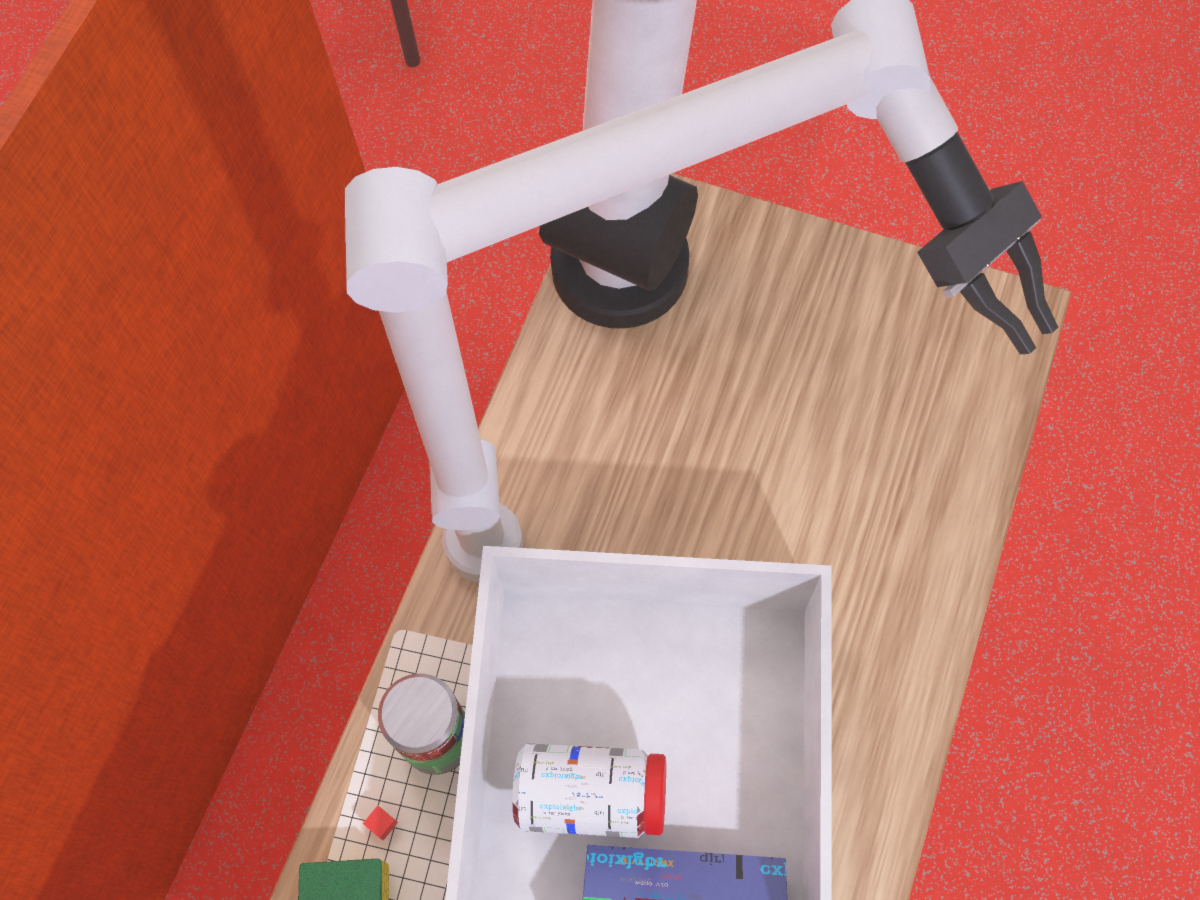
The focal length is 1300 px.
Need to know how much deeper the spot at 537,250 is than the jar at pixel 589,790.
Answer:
~1149 millimeters
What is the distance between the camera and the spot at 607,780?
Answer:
~1064 millimeters
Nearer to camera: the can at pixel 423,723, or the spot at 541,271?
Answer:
the can at pixel 423,723
